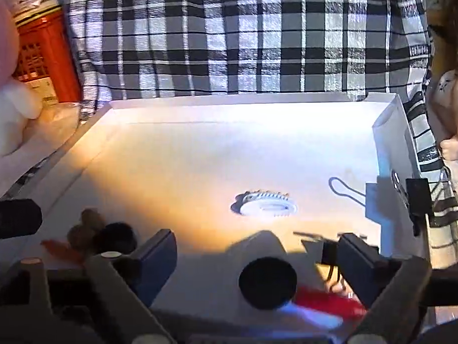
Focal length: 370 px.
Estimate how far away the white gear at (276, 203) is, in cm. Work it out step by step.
Actual size ~ 3.8 cm
Endpoints: (242, 203), (295, 203)
Apparent size = 295 - 242 = 53 px
Depth = focal length * actual size / apparent size = 370 * 3.8 / 53 = 26.5 cm
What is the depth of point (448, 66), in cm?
33.3
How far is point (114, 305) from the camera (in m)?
0.067
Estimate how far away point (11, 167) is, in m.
0.365
